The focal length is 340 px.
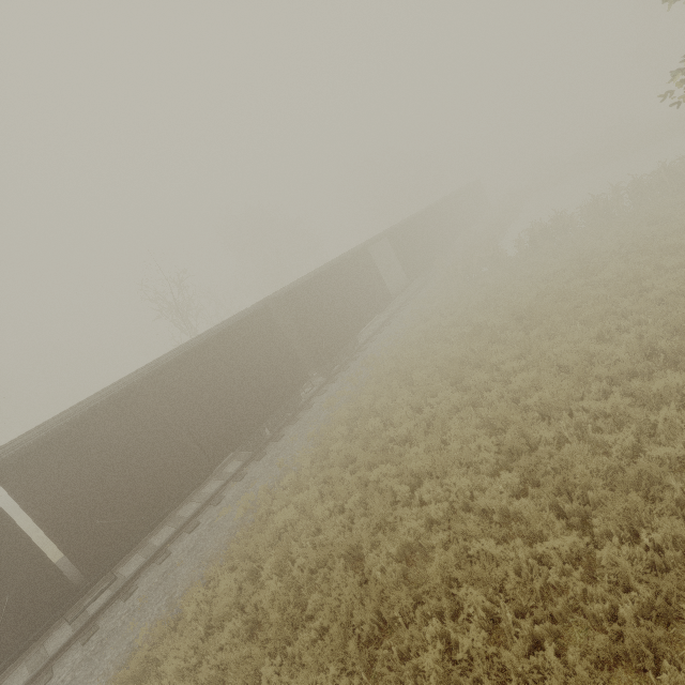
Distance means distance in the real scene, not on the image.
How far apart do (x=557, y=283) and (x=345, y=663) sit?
1446cm

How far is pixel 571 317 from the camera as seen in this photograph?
11.3 m

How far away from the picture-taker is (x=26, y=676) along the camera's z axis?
8.32 meters

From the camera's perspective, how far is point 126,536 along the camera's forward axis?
897 centimetres

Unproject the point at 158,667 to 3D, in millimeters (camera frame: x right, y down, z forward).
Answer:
(-3827, 6772, 7141)

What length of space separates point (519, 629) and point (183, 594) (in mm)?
7923

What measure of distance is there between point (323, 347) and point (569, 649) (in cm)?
1249

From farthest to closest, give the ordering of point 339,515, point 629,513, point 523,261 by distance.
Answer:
1. point 523,261
2. point 339,515
3. point 629,513

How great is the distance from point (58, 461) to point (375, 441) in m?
8.25

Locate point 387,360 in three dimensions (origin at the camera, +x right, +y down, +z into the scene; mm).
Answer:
(2072, 804, 15602)

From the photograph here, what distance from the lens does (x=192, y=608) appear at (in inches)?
302

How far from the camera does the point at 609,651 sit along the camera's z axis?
4.11 metres

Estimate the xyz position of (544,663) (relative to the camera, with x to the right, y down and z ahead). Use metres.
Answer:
(2.52, 4.00, 4.27)

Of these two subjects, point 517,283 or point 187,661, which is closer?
point 187,661

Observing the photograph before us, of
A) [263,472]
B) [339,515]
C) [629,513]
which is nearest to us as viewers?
[629,513]

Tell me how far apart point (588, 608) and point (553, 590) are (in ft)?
2.12

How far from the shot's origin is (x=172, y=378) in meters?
10.7

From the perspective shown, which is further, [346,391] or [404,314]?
[404,314]

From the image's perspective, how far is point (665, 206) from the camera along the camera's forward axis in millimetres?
16406

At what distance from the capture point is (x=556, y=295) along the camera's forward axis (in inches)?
509

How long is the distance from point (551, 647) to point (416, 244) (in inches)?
942

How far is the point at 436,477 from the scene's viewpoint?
27.4 ft

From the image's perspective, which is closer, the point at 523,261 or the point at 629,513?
the point at 629,513
